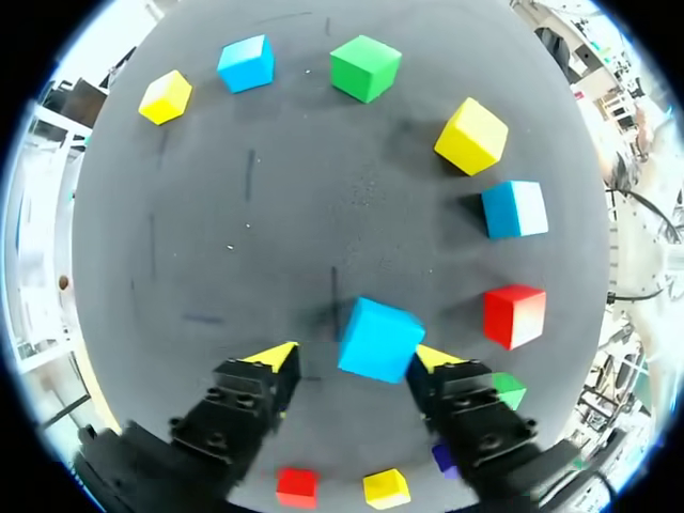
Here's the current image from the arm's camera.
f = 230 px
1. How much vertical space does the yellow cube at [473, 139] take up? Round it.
approximately 3 centimetres
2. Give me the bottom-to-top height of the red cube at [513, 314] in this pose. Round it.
approximately 3 centimetres
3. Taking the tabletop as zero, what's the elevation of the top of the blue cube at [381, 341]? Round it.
approximately 3 centimetres
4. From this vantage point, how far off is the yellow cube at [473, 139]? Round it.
approximately 9 centimetres
